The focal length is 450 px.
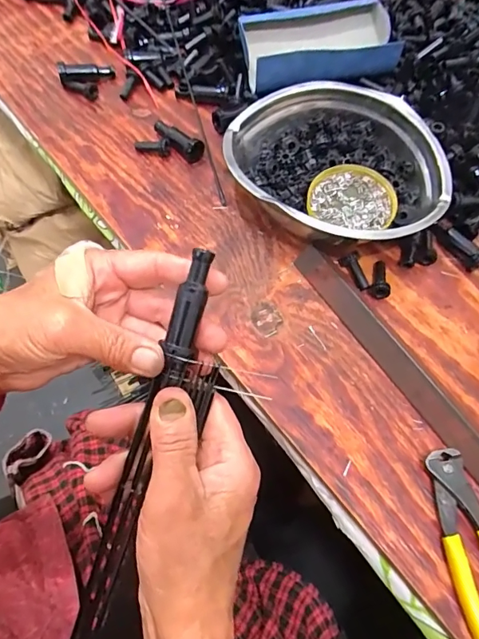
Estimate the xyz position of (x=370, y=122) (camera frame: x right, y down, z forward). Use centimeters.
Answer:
(14.1, -21.1, 48.7)

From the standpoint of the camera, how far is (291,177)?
1.574ft

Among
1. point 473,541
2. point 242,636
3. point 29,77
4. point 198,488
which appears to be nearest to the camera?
point 198,488

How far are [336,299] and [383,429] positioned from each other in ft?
0.409

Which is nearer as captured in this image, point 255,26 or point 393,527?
point 393,527

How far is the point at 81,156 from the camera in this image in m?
0.513

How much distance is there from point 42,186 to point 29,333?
726 millimetres

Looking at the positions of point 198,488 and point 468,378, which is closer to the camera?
point 198,488

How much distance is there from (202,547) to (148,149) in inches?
17.03

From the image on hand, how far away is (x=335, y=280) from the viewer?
0.426 metres

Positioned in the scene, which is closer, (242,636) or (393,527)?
(393,527)

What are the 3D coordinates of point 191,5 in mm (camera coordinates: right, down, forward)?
(-61, -399, 577)

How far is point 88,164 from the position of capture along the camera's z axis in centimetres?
50.8

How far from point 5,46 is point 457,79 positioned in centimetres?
56.5

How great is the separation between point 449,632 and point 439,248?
0.335 metres

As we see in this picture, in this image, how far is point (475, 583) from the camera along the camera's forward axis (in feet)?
1.089

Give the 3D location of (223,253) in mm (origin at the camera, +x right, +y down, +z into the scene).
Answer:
(-16, -66, 454)

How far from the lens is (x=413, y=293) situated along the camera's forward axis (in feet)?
1.472

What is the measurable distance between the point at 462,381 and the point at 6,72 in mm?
641

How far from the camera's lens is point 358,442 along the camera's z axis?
1.233 feet

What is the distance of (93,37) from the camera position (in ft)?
2.008

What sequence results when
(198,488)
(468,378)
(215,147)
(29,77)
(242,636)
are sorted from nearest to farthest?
(198,488) < (468,378) < (242,636) < (215,147) < (29,77)

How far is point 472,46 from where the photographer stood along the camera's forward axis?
519 mm
